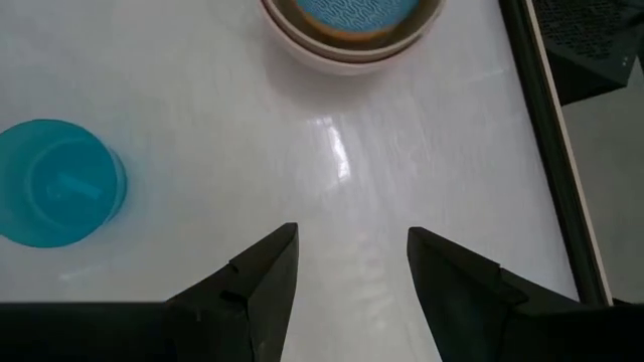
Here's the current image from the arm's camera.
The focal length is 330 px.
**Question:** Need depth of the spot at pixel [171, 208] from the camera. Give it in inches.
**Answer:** 13.6 in.

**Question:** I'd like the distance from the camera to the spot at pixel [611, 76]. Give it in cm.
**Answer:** About 71.3 cm from the camera.

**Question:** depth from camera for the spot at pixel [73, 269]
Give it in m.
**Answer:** Somewhere near 0.326 m.

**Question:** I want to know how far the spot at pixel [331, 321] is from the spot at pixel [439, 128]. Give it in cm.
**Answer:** My estimate is 25.8 cm.

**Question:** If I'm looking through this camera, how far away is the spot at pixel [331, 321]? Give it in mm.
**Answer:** Approximately 357 mm.

